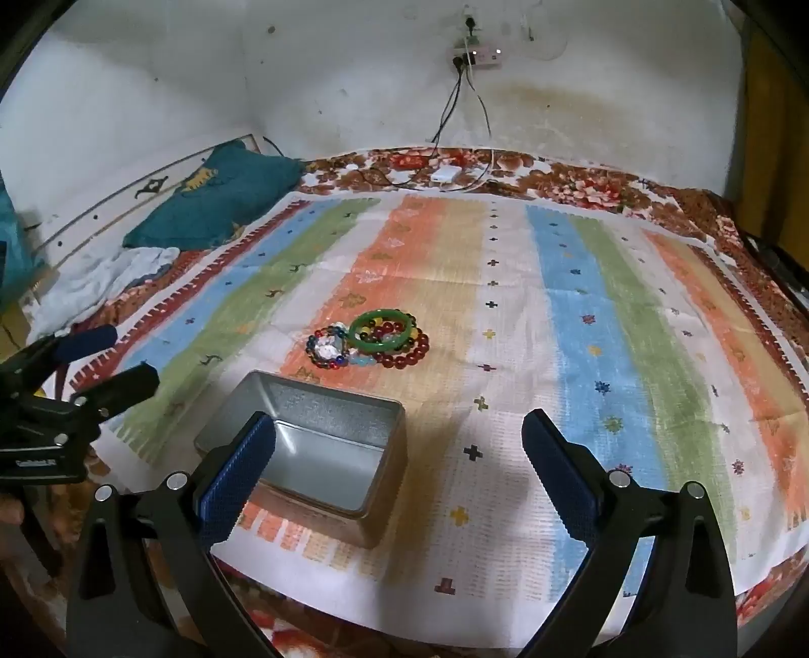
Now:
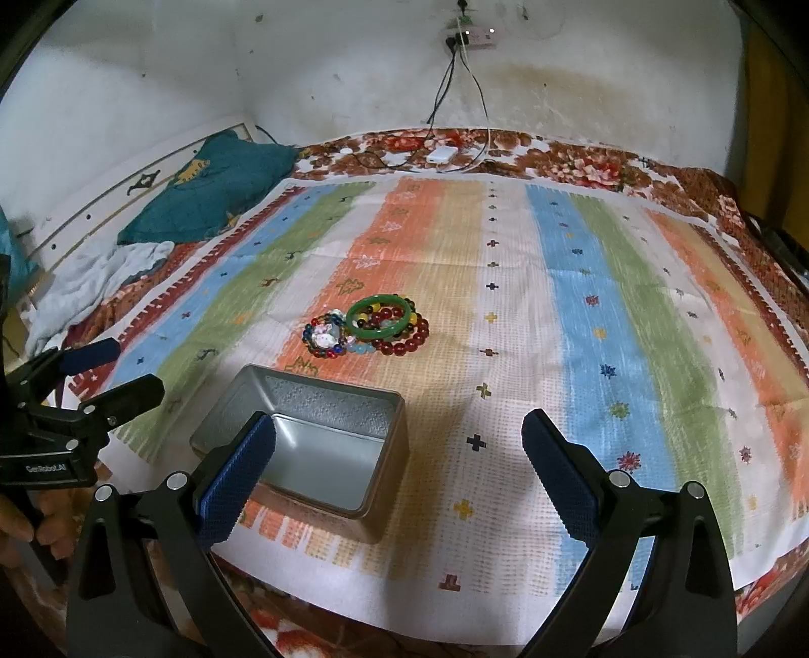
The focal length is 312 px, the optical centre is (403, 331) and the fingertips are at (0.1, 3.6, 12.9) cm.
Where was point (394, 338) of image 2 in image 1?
[395, 352]
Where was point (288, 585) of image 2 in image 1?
[284, 587]
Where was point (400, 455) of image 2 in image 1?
[399, 463]
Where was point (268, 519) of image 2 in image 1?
[267, 521]
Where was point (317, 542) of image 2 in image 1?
[314, 545]
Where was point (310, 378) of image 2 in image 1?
[312, 385]
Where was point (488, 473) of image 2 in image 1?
[483, 481]
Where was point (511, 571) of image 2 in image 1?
[506, 577]
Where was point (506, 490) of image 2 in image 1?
[501, 498]
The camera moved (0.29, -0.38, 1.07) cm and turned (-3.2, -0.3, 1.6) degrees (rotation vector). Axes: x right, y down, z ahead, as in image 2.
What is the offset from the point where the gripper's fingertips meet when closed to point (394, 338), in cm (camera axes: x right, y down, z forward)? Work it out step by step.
Match in image 1: (395, 352)
Lens distortion: small
With the camera's turn undone = (395, 352) rotated by (3.2, 0.3, -1.6) degrees = (397, 335)
Parallax in x = 397 - 394 = 3 px, too small to triangulate
Depth by eye ~ 34.5 cm
Right of the camera = (x - centre x) * depth / focal length = (394 - 403) * 34.5 / 312 = -1.0 cm
Down from the camera = (y - centre y) * depth / focal length = (338 - 331) * 34.5 / 312 = 0.8 cm
Offset = (right, down, depth) - fingertips = (-1.0, 0.8, 34.5) - (0.1, 3.6, 12.9) = (-1.1, -2.8, 21.6) cm
If I closed now, would that point be between the fingertips? no
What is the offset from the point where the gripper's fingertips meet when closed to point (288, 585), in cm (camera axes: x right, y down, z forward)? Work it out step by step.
Match in image 1: (284, 587)
Lens distortion: large, but it mostly cancels out here
With the camera's turn undone = (284, 587) rotated by (3.2, 0.3, -1.6) degrees = (298, 562)
Parallax in y = 562 - 585 = -23 px
Pixels from centre = 562 - 331 = 231 px
Depth = (focal length * move down - pixels from centre * move ahead) / parallax = (312 * (-0.38) - 231 * 1.07) / (-23) = (-118.56 - 247.17) / (-23) = -365.73 / (-23) = 15.9 cm
Right of the camera ~ -8.4 cm
Down from the camera ~ 18.6 cm
Offset = (right, down, depth) - fingertips = (-8.4, 18.6, 15.9) - (0.1, 3.6, 12.9) = (-8.5, 15.0, 3.0) cm
If I closed now, would that point be between the fingertips? no
